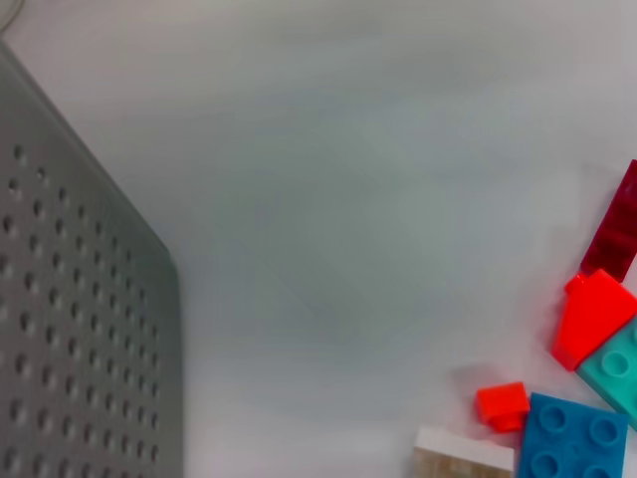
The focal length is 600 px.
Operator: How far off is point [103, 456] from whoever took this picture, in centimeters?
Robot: 16.3 cm
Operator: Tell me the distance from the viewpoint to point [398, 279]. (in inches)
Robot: 9.6 in
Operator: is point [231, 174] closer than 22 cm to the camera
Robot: no
